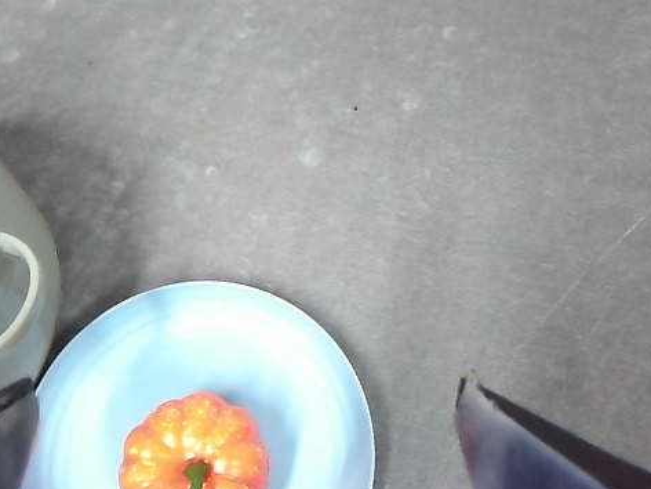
Prompt: Which side of the image is free of the orange pumpkin, right or left?
Response: right

Prompt: Pulling the orange pumpkin toward the side edge of the photo it's closest to: right or left?
Response: left

